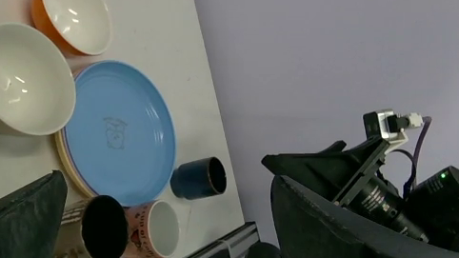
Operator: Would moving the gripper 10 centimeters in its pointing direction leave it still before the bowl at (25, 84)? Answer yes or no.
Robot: yes
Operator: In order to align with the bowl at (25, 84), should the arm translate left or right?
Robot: left
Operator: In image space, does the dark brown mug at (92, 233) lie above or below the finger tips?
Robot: below
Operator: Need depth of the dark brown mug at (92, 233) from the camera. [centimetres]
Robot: 39.5
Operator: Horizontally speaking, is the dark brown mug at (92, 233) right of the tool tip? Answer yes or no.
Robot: no
